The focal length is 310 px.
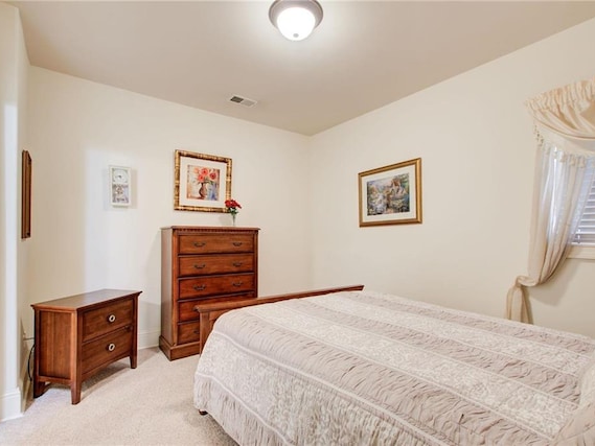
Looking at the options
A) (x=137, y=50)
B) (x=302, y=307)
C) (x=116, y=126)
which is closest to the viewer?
(x=302, y=307)

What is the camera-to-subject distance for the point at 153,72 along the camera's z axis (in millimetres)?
2710

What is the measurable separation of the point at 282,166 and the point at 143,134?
5.69 ft

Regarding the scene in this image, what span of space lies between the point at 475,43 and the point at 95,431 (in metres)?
3.55

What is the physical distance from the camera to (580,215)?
211cm

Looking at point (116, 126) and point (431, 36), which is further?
point (116, 126)

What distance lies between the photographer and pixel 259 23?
2.10 m

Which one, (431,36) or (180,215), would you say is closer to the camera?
(431,36)

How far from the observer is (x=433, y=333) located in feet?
4.94

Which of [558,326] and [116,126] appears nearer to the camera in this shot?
[558,326]

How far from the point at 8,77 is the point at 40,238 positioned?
131 cm

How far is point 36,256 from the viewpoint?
8.50ft

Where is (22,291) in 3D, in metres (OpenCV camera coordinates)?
(-1.94, 0.49, 2.18)

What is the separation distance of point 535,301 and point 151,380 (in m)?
2.93

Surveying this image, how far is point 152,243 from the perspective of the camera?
3169mm

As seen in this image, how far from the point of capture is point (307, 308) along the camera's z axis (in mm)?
1967

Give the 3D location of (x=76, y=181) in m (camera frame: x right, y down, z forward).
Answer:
(-1.99, -0.38, 2.79)

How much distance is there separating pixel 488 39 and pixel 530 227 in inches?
54.9

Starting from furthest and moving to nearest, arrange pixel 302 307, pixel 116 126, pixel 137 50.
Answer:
pixel 116 126, pixel 137 50, pixel 302 307

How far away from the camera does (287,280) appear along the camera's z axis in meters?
4.19

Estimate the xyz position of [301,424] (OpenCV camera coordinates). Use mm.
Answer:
(14, 743, 1158)

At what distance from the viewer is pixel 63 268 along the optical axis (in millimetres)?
2706

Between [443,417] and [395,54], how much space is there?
8.18 ft
